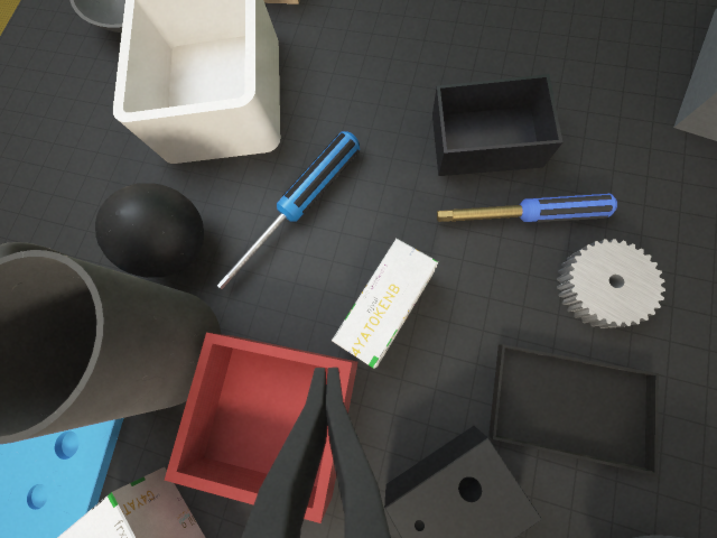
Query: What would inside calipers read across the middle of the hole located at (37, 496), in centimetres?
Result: ~1.5 cm
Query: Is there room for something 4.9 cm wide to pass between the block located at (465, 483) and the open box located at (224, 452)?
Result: no
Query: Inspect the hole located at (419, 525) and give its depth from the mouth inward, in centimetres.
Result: ~0.3 cm
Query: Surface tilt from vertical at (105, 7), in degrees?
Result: ~54 degrees
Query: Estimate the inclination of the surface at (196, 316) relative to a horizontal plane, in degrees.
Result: ~90 degrees
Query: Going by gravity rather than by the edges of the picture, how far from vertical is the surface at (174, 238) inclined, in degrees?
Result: ~27 degrees
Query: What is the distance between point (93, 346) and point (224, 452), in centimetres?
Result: ~11.1 cm
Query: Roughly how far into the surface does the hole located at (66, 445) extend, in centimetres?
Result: ~0.5 cm
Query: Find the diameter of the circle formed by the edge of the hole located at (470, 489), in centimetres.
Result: ~1.2 cm
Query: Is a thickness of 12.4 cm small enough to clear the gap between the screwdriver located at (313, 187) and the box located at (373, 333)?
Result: no
